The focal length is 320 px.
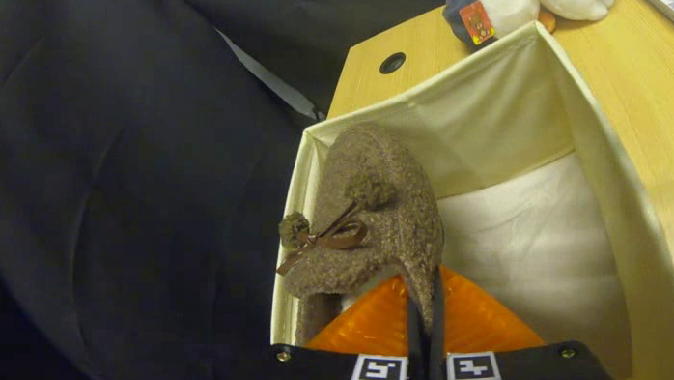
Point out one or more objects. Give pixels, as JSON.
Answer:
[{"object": "open storage box", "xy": [630, 213]}]

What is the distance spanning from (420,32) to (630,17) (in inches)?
15.59

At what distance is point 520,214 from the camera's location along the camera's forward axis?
254mm

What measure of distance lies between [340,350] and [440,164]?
206mm

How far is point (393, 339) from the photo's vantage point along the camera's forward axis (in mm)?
94

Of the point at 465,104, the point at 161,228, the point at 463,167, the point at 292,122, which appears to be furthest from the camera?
the point at 292,122

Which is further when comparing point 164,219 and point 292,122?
point 292,122

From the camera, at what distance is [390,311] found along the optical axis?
0.364 feet

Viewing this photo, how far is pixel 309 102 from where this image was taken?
1.003 meters

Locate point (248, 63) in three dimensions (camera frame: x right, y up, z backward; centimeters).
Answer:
(-28.9, 41.5, -86.6)

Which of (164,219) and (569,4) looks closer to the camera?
(569,4)

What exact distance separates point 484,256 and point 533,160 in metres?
0.115

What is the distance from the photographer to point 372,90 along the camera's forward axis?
0.555 m

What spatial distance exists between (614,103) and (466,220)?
0.215 meters

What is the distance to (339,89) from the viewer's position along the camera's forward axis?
65.5cm

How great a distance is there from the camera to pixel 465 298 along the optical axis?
11.1 cm

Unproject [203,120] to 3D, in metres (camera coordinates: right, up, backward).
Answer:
(-0.350, 0.183, -0.743)

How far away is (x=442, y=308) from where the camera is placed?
0.341 ft
